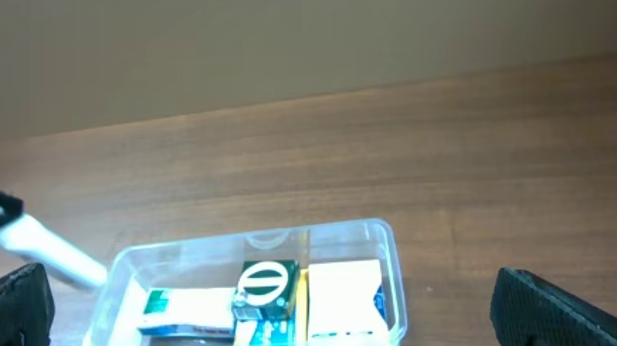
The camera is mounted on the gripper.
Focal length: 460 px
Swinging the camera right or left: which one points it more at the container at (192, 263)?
Left.
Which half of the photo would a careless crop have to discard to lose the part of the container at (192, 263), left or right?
Left.
